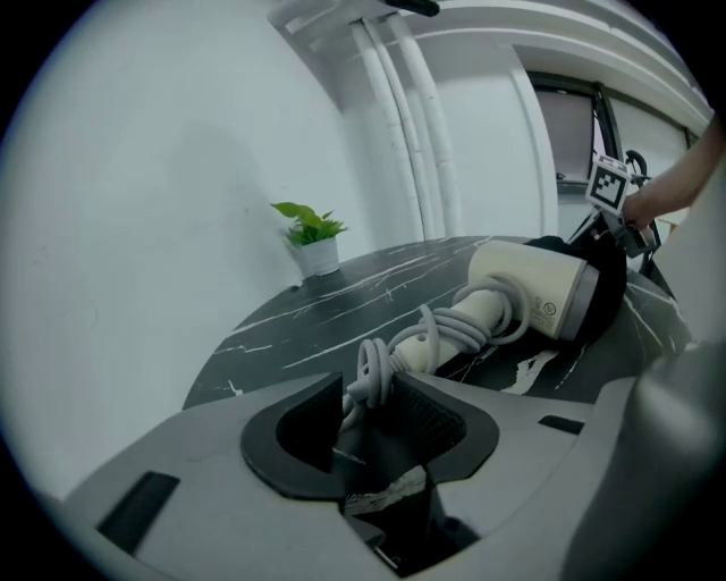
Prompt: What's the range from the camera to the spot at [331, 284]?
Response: approximately 0.393 meters

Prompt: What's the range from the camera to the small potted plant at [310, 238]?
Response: approximately 0.440 meters

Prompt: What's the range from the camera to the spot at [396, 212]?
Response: approximately 0.846 meters

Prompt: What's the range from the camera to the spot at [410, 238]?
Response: approximately 0.810 meters

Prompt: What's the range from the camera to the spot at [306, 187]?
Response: approximately 0.535 meters

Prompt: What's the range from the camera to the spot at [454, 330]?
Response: approximately 0.100 meters

